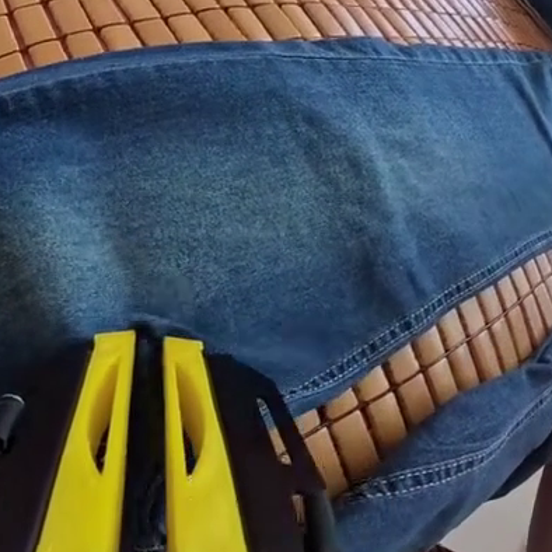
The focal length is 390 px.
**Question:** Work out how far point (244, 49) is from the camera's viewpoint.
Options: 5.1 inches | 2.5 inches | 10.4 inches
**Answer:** 10.4 inches

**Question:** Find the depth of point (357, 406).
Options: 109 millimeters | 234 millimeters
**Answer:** 234 millimeters

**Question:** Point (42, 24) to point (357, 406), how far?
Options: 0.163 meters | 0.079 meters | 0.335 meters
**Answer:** 0.335 meters

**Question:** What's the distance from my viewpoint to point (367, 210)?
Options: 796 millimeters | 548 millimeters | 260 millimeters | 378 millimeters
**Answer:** 260 millimeters

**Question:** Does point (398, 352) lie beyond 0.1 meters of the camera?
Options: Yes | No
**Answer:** Yes

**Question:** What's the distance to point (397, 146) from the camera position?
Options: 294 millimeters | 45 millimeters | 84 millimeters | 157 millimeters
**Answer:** 294 millimeters

